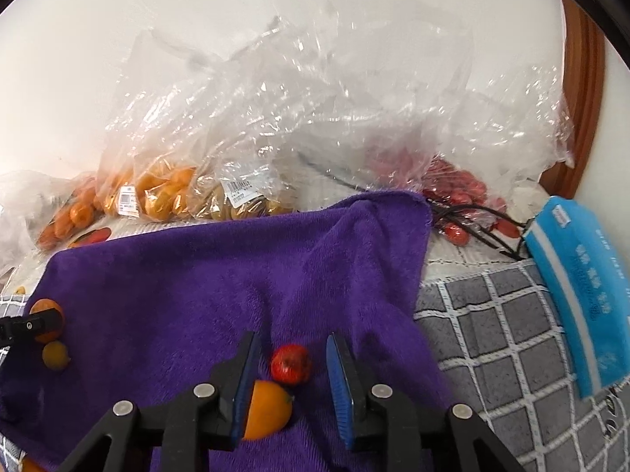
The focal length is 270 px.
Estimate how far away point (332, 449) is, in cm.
12.0
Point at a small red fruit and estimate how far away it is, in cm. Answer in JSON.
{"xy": [291, 364], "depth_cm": 14.1}
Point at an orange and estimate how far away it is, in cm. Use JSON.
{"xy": [271, 403], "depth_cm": 12.0}
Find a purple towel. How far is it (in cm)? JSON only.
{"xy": [156, 306], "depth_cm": 20.0}
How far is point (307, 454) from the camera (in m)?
0.12
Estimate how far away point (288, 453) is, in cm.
12.3
